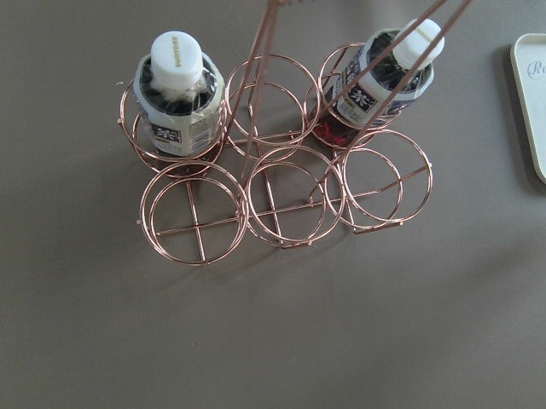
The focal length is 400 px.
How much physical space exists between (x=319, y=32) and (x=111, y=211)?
0.33m

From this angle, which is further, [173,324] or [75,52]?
[75,52]

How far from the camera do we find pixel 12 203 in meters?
0.40

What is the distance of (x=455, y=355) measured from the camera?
46.0 centimetres

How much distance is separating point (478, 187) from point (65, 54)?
514 mm

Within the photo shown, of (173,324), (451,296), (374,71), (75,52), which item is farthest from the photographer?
(451,296)

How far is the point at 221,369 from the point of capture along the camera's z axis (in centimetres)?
41.0

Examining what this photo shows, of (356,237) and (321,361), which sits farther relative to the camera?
(356,237)

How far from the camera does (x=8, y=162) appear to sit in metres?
0.41

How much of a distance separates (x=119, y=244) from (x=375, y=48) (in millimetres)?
307

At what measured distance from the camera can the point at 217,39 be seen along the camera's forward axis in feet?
1.55

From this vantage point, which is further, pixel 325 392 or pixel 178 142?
pixel 325 392

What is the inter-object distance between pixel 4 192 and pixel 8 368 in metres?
0.17

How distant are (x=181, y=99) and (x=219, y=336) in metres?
0.26

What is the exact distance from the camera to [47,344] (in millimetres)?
384

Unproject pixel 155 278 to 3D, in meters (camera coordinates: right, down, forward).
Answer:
(-0.123, 0.074, 0.413)

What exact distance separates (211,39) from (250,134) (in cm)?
12.7

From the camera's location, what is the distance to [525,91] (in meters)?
0.54

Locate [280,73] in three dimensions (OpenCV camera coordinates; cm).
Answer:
(0.8, -16.1, 47.8)

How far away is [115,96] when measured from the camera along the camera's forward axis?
0.44 meters

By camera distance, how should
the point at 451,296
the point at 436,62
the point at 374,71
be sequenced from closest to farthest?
the point at 374,71 → the point at 451,296 → the point at 436,62

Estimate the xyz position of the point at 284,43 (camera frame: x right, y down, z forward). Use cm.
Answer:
(1.4, -20.0, 48.7)

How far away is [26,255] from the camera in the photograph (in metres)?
0.39
